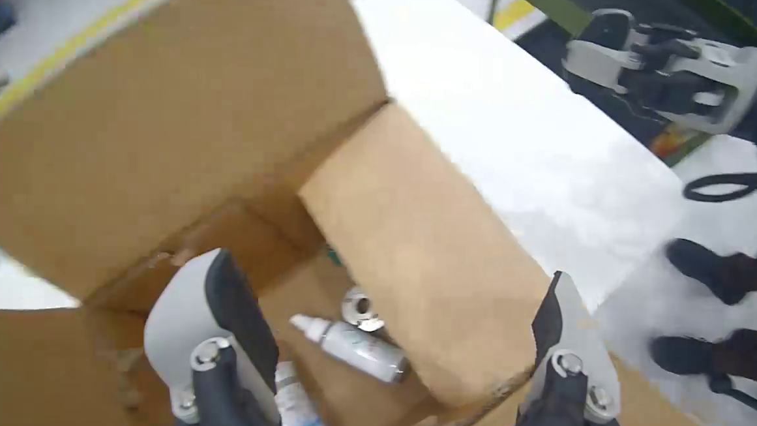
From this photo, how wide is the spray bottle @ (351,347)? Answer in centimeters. About 3.8 centimeters
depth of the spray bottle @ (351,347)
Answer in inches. About 13.1 inches
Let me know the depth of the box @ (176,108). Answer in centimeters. About 21.1 centimeters
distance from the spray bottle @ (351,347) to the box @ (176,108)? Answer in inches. About 10.1 inches
